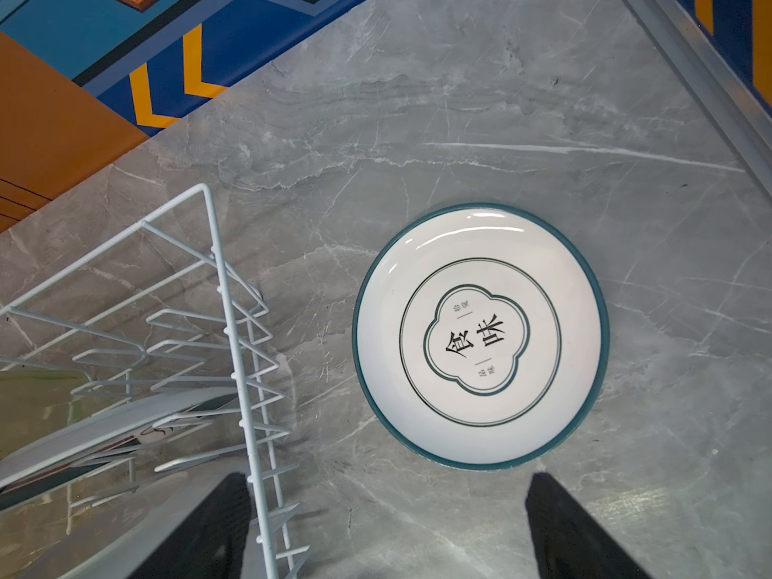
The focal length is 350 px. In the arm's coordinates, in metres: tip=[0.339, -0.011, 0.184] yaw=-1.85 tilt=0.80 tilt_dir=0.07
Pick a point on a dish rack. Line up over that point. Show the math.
Dish rack: at (133, 365)
Going straight down, the gripper lands at: (465, 432)
Gap right in the picture ≈ -0.346 m
Gap up in the picture ≈ 0.052 m
Picture right, in the arm's axes = (cos(yaw), sin(yaw)) = (cos(-1.85), sin(-1.85)) = (-0.276, -0.961)
Picture up, in the arm's axes = (-sin(yaw), cos(yaw)) = (0.961, -0.276)
Move = gap right × picture right + gap up × picture up = -0.346 × (-0.276, -0.961) + 0.052 × (0.961, -0.276) = (0.145, 0.318) m
New position = tip + move = (0.339, -0.011) + (0.145, 0.318) = (0.484, 0.307) m
Length of the move = √(0.145² + 0.318²) = 0.349 m
Already lined up (within 0.02 m)? 0.349 ≥ 0.02, so no
